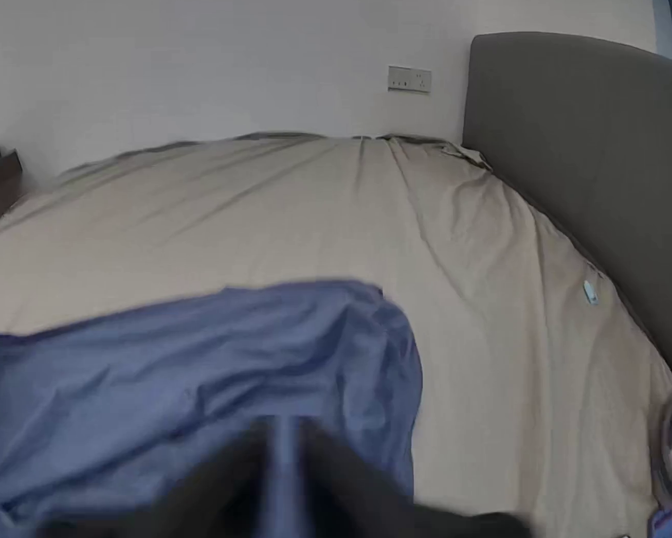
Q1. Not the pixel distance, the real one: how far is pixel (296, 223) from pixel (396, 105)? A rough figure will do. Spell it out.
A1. Eighty-seven centimetres

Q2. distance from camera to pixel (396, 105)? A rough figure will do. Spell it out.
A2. One hundred eight centimetres

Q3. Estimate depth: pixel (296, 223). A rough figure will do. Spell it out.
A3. Fifty-three centimetres

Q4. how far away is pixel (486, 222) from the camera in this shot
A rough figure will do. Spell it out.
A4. Fifty-nine centimetres

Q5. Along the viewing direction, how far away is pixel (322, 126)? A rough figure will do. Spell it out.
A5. One hundred twelve centimetres

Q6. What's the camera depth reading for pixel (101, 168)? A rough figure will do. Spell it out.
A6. Ninety-one centimetres

